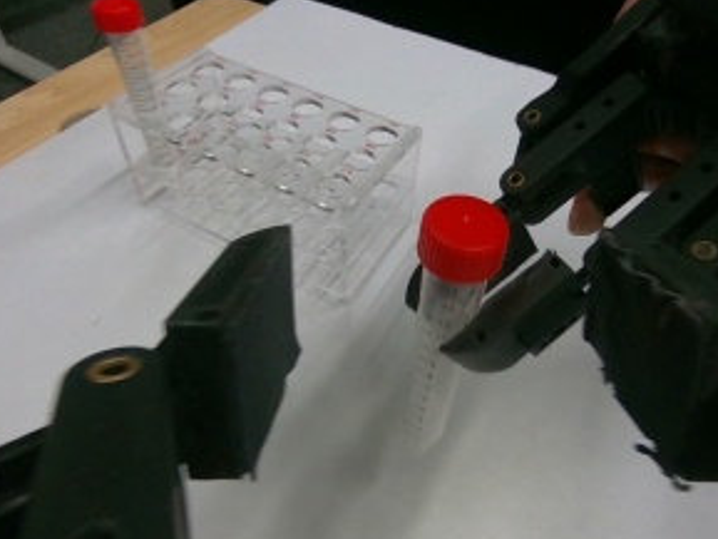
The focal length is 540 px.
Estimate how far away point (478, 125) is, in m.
0.425
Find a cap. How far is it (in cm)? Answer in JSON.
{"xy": [463, 239], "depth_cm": 12.4}
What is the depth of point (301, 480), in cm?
23.9
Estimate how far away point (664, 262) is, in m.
0.086
